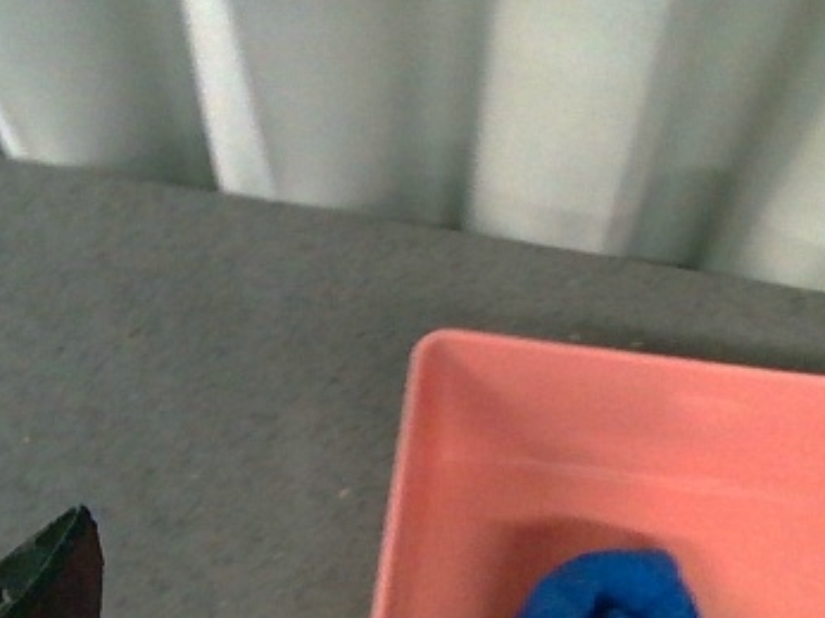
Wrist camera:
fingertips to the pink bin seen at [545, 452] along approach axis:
308 mm
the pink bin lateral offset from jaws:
right: 64 mm
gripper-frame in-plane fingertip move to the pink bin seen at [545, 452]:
right: 64 mm, down: 225 mm
